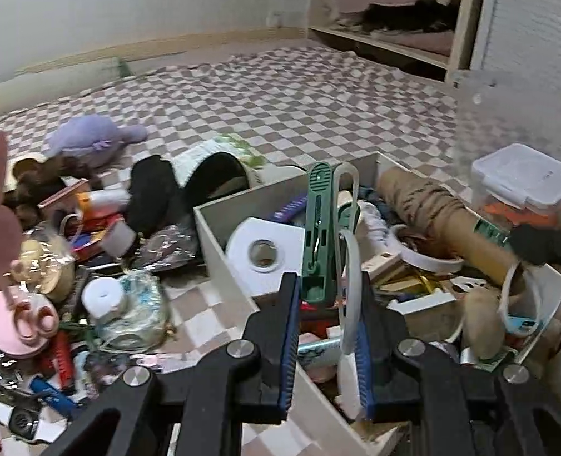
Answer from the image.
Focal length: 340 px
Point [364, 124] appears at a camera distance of 79 cm.
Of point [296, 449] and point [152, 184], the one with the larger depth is point [152, 184].
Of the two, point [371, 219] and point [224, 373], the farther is point [371, 219].
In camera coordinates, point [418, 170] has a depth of 64 cm.
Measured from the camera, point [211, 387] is 7 cm away.
